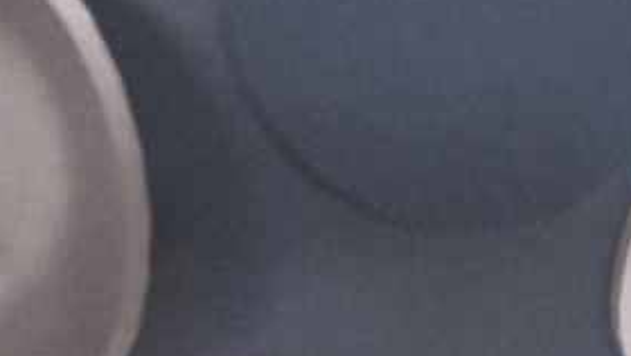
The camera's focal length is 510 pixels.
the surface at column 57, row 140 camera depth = 83 millimetres
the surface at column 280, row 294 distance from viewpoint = 99 millimetres
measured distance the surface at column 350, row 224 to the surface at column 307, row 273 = 13 millimetres
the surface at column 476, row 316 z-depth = 103 millimetres
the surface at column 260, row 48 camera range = 81 millimetres
